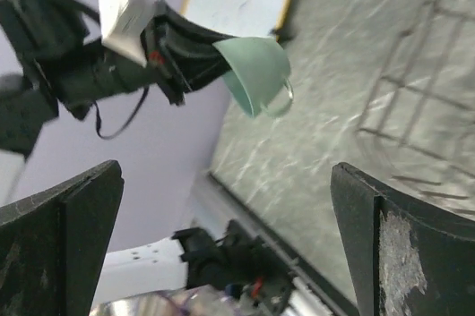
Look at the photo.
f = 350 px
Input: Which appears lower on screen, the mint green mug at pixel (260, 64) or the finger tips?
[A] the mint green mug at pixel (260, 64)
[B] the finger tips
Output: B
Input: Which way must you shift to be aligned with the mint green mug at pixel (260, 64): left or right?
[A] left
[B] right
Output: B
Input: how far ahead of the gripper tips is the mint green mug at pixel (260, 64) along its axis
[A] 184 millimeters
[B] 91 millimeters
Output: A
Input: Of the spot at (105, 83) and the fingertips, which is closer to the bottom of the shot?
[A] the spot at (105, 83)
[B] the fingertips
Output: B
